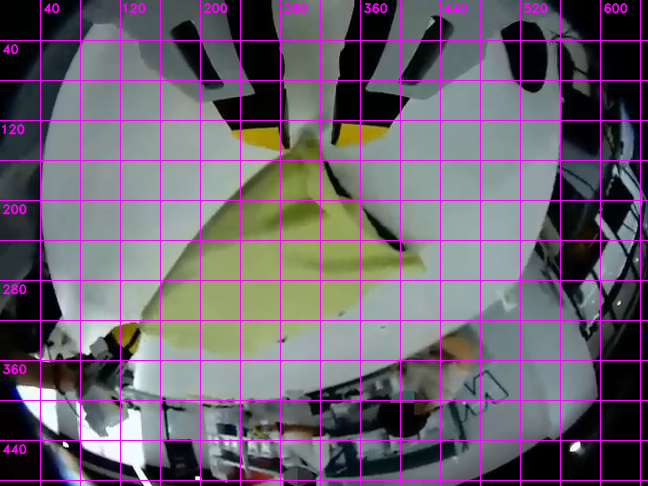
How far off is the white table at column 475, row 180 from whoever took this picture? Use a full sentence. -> The white table at column 475, row 180 lies at roughly 18.8 cm from the camera.
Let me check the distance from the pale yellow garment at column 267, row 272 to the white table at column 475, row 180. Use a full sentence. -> The direct distance between the pale yellow garment at column 267, row 272 and the white table at column 475, row 180 works out to 24.4 cm.
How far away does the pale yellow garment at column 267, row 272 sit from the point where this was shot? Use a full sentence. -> The depth of the pale yellow garment at column 267, row 272 is 19.9 cm.
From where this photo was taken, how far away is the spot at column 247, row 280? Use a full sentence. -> Looking through the camera, the spot at column 247, row 280 is about 20.1 cm away.
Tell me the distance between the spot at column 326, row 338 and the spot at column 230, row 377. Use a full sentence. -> From the spot at column 326, row 338 to the spot at column 230, row 377 it is 39.4 cm.
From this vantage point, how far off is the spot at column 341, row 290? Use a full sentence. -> By my estimate, the spot at column 341, row 290 is 24.7 cm from the camera.
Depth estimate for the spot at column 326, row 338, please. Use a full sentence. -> From the viewpoint of this photo, the spot at column 326, row 338 is 39.2 cm away.
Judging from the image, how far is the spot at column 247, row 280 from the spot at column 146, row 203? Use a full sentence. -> The vector from the spot at column 247, row 280 to the spot at column 146, row 203 has a length of 12.0 cm.
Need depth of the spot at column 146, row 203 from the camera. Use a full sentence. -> The spot at column 146, row 203 is at a depth of 13.3 cm.
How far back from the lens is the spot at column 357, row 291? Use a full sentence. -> The spot at column 357, row 291 sits 25.6 cm from the camera.
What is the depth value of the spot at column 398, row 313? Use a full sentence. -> From the lens, the spot at column 398, row 313 is about 38.0 cm away.
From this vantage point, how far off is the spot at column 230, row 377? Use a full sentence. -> From where the picture was taken, the spot at column 230, row 377 is about 53.0 cm away.
